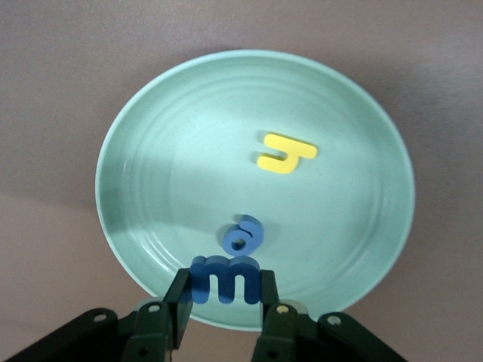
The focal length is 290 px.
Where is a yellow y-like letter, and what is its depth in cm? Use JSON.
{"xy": [286, 152], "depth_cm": 18.5}
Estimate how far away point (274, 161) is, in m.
0.185
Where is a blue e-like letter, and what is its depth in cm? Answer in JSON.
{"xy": [245, 232], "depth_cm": 20.9}
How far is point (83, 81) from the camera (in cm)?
18.4
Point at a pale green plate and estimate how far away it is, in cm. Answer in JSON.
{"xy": [151, 135], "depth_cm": 18.5}
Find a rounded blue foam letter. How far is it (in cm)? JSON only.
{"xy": [225, 279], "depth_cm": 14.6}
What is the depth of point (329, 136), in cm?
18.2
